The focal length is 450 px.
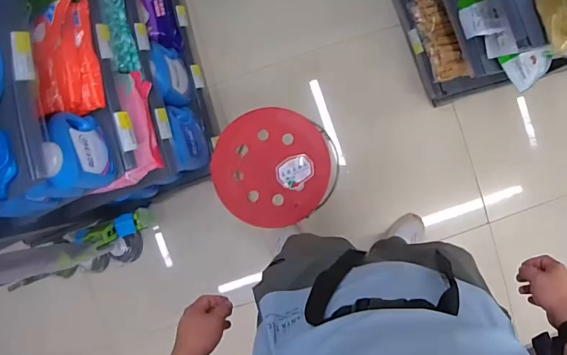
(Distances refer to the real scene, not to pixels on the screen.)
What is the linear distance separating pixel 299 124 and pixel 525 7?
2.064 ft

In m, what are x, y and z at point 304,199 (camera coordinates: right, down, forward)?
(0.054, 0.057, 1.165)

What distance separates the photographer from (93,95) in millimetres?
822

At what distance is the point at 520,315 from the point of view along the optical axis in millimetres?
1470

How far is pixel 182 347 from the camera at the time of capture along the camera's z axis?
24.25 inches

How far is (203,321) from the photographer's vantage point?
649mm

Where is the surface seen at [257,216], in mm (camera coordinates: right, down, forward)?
(-68, 102, 1174)

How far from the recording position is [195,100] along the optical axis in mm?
1425

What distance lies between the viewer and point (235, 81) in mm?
1772

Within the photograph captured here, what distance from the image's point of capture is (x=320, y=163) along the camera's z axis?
3.797ft

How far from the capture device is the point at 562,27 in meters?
0.668

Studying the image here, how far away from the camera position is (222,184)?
1.152m

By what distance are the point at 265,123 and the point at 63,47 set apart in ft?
1.805

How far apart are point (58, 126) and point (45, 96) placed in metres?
0.096

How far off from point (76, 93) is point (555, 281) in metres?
0.908

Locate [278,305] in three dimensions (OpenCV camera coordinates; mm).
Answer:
(-9, 173, 590)
